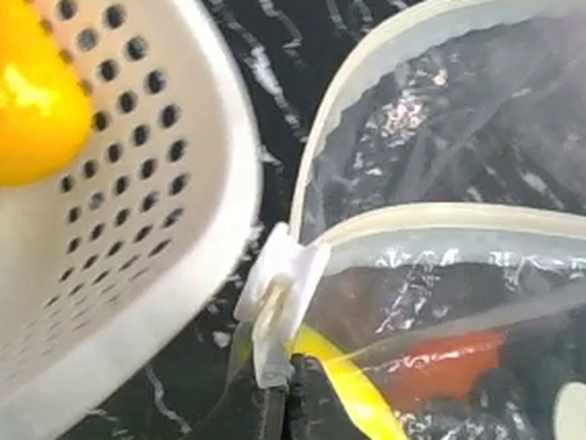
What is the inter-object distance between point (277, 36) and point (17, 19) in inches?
8.40

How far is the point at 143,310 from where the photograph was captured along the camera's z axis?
175mm

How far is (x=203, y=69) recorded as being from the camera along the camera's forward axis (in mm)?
232

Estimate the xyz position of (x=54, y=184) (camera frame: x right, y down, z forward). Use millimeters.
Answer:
(-78, -11, 265)

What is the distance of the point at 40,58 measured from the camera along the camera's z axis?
0.230 m

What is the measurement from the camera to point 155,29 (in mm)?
238

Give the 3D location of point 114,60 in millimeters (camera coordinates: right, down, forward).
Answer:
(-54, -48, 249)

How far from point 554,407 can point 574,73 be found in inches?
4.24

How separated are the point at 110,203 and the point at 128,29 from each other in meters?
0.052

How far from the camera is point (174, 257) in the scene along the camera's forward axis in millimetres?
194

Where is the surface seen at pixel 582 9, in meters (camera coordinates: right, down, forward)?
(0.088, -0.064, 0.247)

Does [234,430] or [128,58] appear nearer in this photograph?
[234,430]

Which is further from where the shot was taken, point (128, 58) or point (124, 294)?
point (128, 58)

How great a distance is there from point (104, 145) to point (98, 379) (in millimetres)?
110

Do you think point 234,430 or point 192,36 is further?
point 192,36

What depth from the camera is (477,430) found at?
0.193 meters

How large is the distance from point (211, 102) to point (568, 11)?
0.111 m

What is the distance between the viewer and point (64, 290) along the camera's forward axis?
24.0 cm

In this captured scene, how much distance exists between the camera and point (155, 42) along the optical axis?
239mm

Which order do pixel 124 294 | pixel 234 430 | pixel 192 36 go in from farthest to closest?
pixel 192 36, pixel 124 294, pixel 234 430

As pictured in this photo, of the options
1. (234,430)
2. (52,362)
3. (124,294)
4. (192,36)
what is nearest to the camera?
(234,430)

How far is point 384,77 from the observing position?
0.720ft

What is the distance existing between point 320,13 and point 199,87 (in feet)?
0.824
